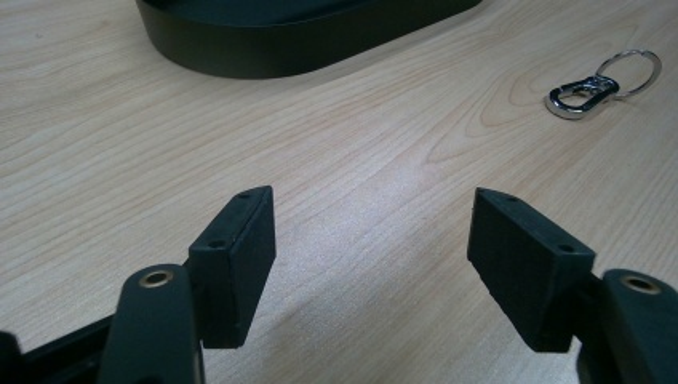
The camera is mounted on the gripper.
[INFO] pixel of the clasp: (x=587, y=90)
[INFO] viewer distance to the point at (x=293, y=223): 5.6 inches.
